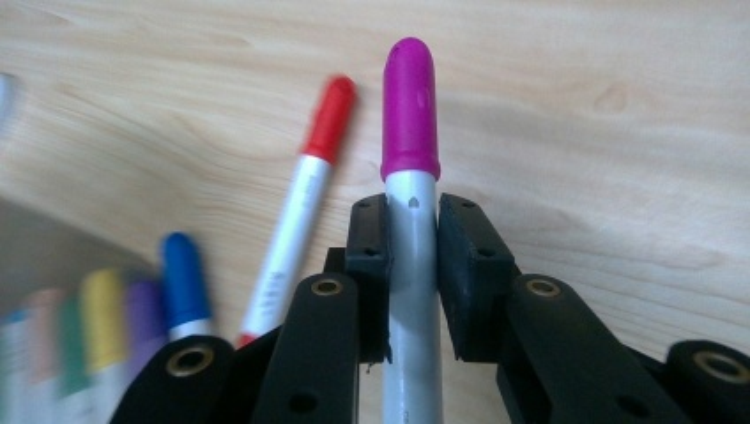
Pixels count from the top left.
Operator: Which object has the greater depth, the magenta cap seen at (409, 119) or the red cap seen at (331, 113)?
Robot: The red cap
